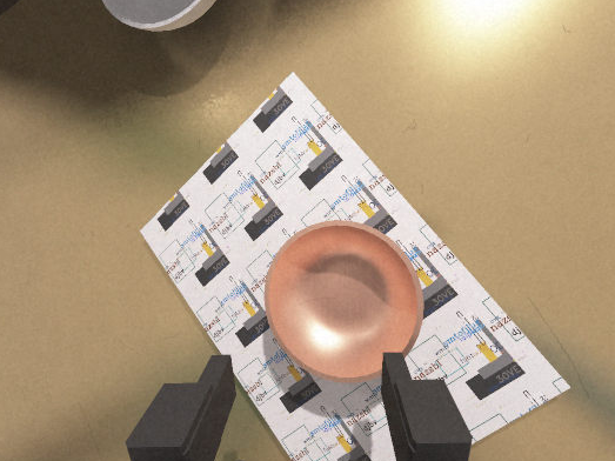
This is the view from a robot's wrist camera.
Q: closer to camera: pixel (236,38) or pixel (402,15)?
A: Pixel (402,15).
Q: What's the z-distance of the bowl at (342,300) from the camera? No need to be exact.
A: 18 centimetres.
Q: Could you check which is nearer to the camera, the book at (291,193) or pixel (184,127)?
A: The book at (291,193).
